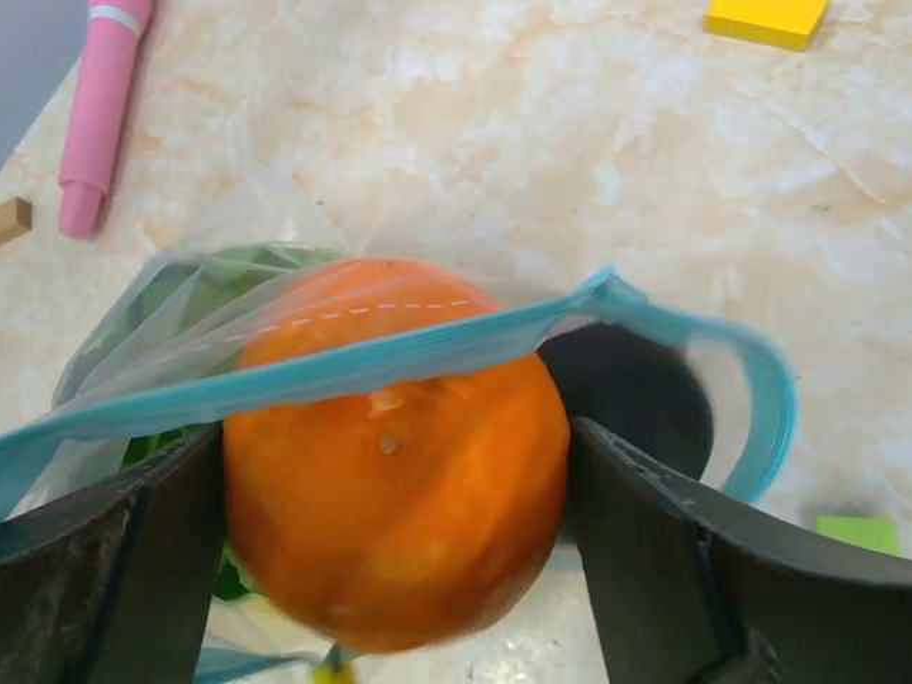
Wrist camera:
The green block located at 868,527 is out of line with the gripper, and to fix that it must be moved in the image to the left.
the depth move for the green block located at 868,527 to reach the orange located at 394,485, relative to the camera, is closer
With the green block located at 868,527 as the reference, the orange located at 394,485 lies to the left in the picture.
